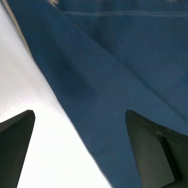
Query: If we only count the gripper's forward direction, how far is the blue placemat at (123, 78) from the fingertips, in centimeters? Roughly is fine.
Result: 8 cm.
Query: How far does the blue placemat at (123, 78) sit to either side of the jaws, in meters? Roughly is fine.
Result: Right by 0.06 m.
